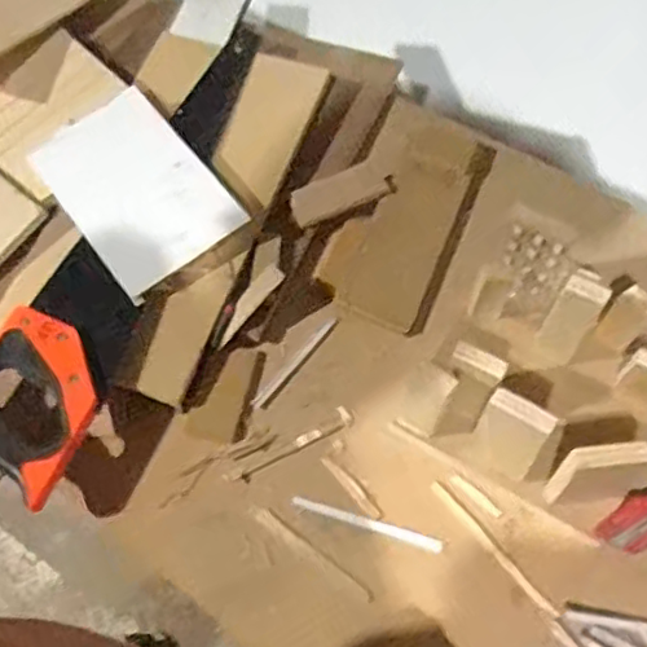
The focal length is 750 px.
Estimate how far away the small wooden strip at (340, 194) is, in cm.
69.4
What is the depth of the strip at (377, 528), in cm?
58.1
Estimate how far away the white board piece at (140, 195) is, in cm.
66.2
